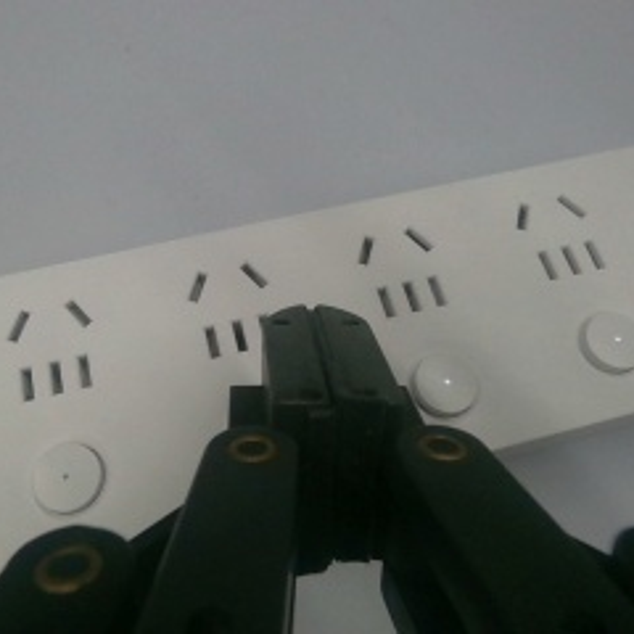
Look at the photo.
On a slide of this picture viewed from its printed side, which way from the round button located at (67,468) is the power strip, left or right?
Right
If the photo were rotated 90 degrees clockwise, which would be further left: the round button located at (67,468) or the power strip?
The round button
In which direction, right or left, would the power strip travel across the frame if it were taken away from the middle?
Right
